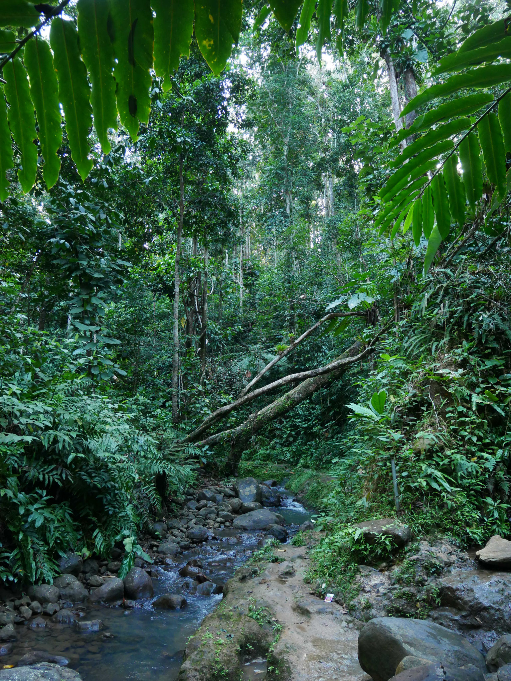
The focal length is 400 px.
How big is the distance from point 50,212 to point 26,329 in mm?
1746

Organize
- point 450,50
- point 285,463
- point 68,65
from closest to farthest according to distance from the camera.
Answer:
point 68,65 → point 450,50 → point 285,463

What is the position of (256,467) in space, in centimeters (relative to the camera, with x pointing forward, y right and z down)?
(1083, 3, 347)

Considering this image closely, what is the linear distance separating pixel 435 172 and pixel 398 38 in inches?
294

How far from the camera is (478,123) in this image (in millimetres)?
1023

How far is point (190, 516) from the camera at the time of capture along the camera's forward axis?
6828 millimetres

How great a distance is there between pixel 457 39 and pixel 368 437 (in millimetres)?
7041

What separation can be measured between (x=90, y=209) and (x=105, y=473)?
3.62 metres

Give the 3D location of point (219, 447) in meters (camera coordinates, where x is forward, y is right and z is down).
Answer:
(9.54, -0.87, 2.58)

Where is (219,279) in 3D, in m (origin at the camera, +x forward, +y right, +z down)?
(12.06, -1.10, -1.86)

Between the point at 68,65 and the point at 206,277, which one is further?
the point at 206,277

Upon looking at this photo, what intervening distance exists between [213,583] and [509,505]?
3285 mm

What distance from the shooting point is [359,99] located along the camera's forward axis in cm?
1722

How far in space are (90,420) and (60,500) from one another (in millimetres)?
997

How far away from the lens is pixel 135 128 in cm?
86

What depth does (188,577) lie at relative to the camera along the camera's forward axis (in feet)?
15.9

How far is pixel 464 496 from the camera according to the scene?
349 cm

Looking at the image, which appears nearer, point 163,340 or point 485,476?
point 485,476

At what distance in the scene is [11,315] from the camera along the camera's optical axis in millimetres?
4668

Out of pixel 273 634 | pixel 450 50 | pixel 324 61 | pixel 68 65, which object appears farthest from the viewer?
pixel 324 61

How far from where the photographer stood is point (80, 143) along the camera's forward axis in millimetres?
812

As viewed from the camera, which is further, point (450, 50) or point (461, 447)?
point (450, 50)

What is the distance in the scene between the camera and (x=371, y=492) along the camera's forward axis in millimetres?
4262
